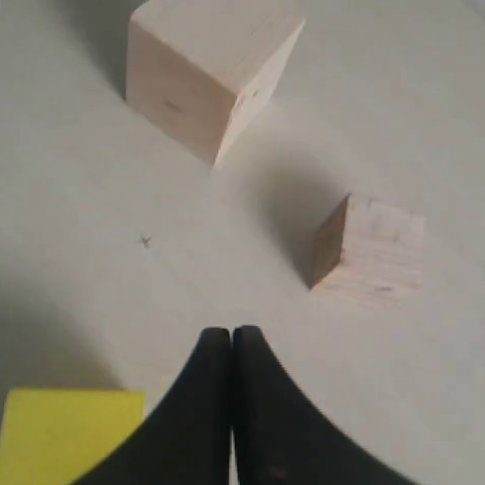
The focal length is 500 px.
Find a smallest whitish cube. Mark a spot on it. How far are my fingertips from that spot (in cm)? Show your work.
Where the fingertips would meet: at (231, 366), depth ~ 12.0 cm
Smallest whitish cube: at (368, 243), depth ~ 30.3 cm
Ahead = object depth - fingertip depth = 30.3 - 12.0 = 18.3 cm
Right of the fingertips ~ 8.5 cm
Down from the fingertips ~ -2.2 cm
Distance = sqrt(ahead**2 + right**2 + down**2) = sqrt(18.3**2 + 8.5**2 + (-2.2)**2) = 20.3 cm
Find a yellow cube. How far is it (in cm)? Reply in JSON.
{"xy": [58, 433], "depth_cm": 22.1}
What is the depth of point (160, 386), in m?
0.296
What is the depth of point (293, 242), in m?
0.350
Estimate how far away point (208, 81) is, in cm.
29.5
